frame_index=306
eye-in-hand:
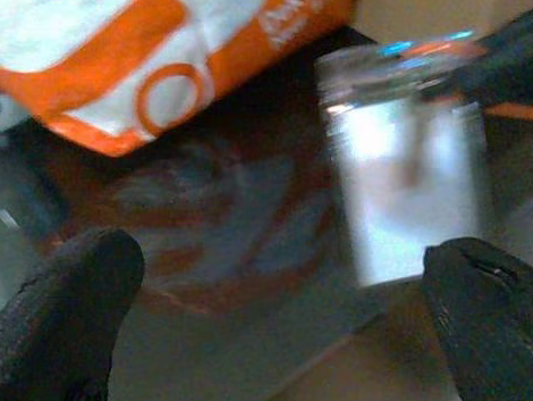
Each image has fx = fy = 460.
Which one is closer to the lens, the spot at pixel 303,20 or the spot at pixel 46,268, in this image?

The spot at pixel 46,268

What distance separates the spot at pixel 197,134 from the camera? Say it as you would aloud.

Thirty-seven centimetres

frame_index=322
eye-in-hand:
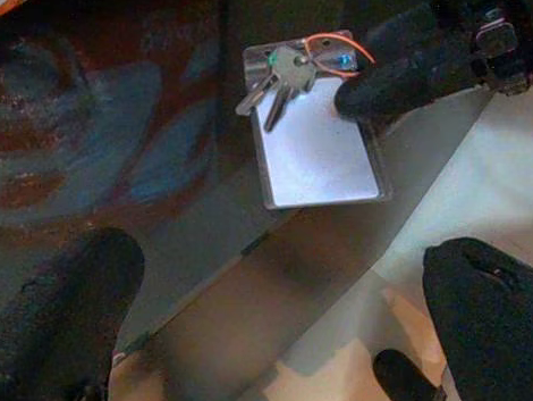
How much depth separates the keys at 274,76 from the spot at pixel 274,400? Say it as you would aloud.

Forty-five centimetres

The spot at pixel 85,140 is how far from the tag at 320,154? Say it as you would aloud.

Thirteen centimetres

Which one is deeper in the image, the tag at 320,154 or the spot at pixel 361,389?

The spot at pixel 361,389

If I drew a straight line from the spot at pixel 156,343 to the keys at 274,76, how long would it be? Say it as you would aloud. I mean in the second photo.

Fifteen centimetres

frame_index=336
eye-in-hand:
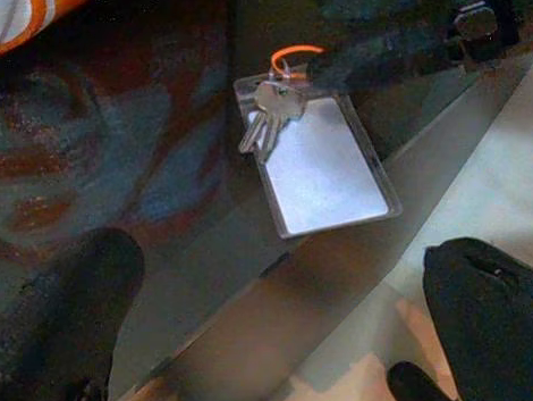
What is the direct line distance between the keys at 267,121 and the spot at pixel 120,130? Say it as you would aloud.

Nine centimetres

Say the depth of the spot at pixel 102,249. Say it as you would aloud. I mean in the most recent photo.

Eight centimetres

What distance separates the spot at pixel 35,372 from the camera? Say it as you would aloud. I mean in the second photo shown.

Six centimetres

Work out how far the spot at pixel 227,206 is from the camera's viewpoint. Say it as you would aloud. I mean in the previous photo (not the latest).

Twenty-four centimetres

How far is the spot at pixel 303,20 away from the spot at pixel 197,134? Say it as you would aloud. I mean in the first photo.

Fourteen centimetres

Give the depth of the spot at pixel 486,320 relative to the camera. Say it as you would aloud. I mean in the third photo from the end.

Eight centimetres

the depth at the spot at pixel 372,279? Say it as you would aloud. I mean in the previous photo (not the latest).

Eighty centimetres

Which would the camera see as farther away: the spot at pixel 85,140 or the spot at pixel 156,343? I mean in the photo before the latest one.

The spot at pixel 85,140

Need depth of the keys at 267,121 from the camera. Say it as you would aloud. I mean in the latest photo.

Twenty-six centimetres

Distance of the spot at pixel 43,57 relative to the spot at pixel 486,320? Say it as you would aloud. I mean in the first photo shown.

Thirty-three centimetres

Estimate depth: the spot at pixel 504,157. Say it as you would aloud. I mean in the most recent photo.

Fifty-six centimetres

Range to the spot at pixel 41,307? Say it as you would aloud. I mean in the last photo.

Seven centimetres

